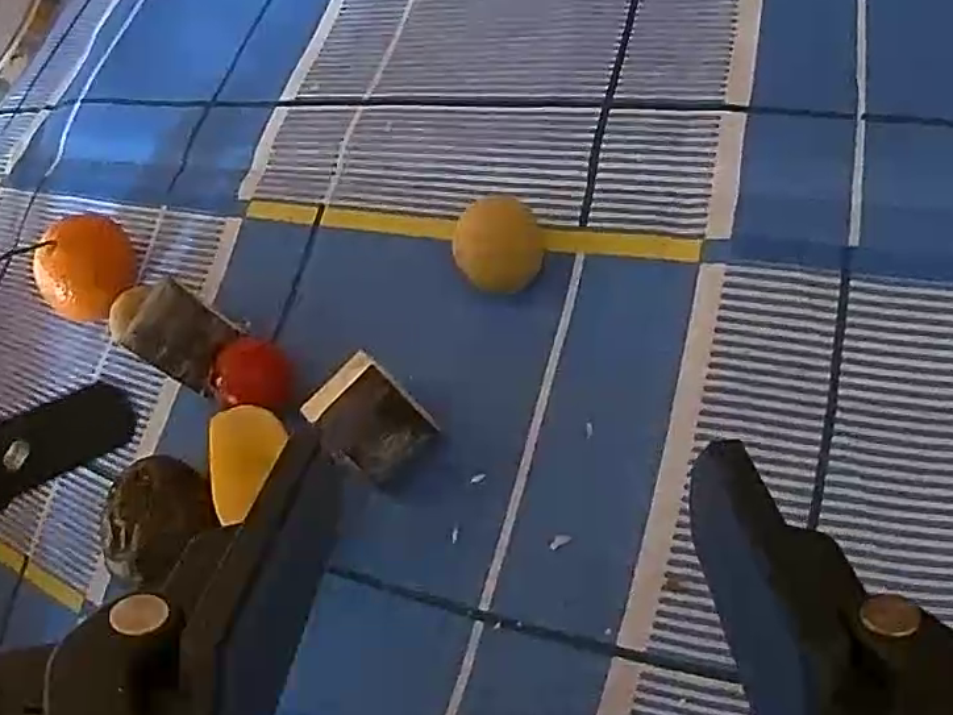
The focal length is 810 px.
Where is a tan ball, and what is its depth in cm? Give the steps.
Pixel: (496, 244)
Edges: (497, 195), (497, 294)
Apparent size = 294 - 195 = 99 px
Real size ≈ 2.8 cm
Depth = focal length · real size / apparent size = 810 · 2.8 / 99 = 22.9 cm
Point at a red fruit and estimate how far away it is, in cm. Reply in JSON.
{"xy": [254, 375], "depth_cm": 23.0}
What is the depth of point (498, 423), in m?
0.219
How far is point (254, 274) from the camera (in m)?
0.275
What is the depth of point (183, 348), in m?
0.234
